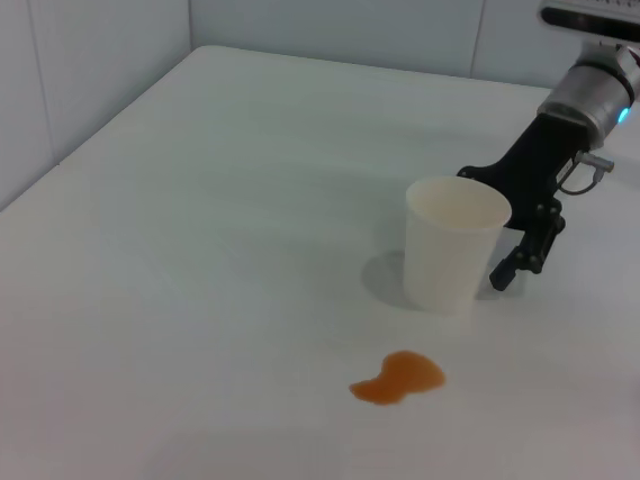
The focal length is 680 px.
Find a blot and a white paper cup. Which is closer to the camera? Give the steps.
Blot: pixel (408, 372), depth: about 44.2 cm
White paper cup: pixel (458, 216), depth: about 49.2 cm
Compare the depths: 44.2 < 49.2
Closer: blot
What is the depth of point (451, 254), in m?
0.456
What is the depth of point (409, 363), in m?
0.449
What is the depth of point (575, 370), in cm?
45.2
